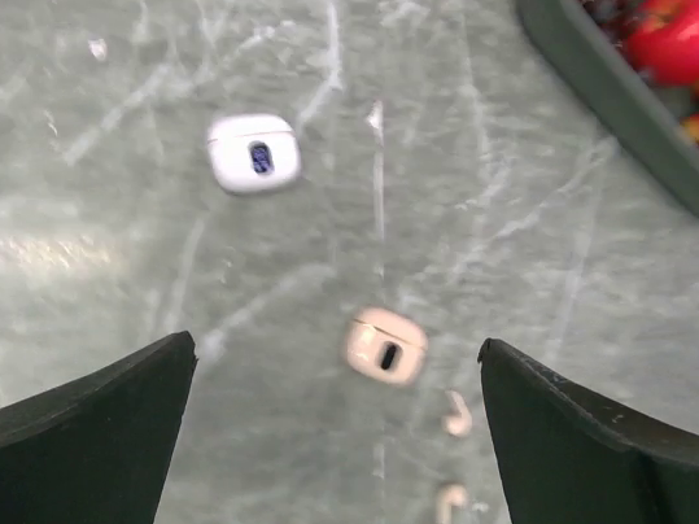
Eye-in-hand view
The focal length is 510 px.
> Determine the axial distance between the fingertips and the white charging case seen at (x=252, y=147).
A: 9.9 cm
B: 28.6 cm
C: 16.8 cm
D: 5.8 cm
C: 16.8 cm
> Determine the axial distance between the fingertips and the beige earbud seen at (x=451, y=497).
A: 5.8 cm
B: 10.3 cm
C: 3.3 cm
C: 3.3 cm
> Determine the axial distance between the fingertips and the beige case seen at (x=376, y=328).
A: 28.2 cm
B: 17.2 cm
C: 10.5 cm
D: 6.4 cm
C: 10.5 cm
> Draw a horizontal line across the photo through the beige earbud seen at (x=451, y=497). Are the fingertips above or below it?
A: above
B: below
A: above
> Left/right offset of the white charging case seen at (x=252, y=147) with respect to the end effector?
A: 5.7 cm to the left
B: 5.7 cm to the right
A: 5.7 cm to the left
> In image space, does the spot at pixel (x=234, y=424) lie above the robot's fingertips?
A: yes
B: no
B: no
